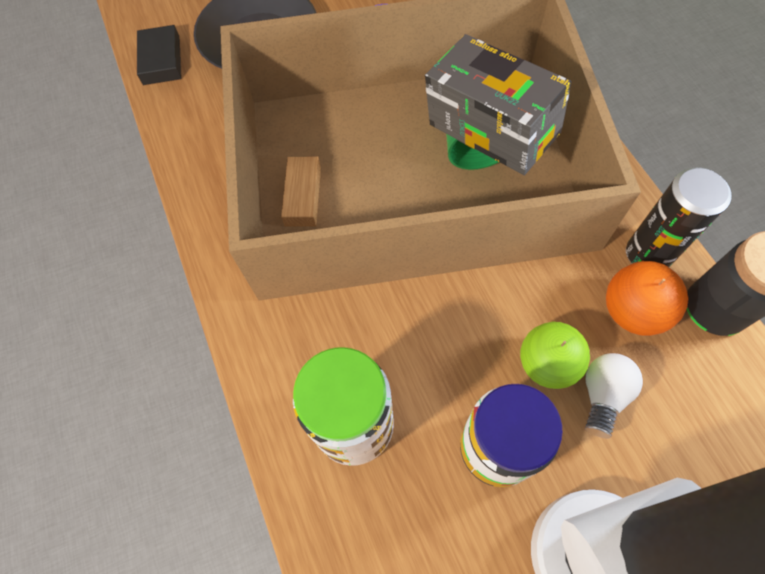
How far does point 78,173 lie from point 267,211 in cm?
127.2

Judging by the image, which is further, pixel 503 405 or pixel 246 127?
pixel 246 127

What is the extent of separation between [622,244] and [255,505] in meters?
1.005

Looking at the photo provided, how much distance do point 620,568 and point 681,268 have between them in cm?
39.6

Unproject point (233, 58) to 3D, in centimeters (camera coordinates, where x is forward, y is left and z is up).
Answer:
(65.8, 17.2, 26.4)

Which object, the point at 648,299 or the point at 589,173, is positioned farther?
the point at 589,173

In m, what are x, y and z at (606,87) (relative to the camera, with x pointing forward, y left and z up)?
(1.749, -0.689, 0.614)

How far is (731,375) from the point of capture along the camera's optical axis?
595 millimetres

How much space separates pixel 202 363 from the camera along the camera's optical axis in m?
1.431

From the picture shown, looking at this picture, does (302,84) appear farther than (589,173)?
Yes

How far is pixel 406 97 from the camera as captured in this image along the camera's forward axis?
29.94 inches

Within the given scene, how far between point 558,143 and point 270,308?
0.412 m

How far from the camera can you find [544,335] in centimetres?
56.0

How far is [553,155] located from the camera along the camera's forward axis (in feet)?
2.341

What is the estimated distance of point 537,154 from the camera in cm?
59.0

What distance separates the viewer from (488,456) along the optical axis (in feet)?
1.516

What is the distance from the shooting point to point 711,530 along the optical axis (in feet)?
0.835
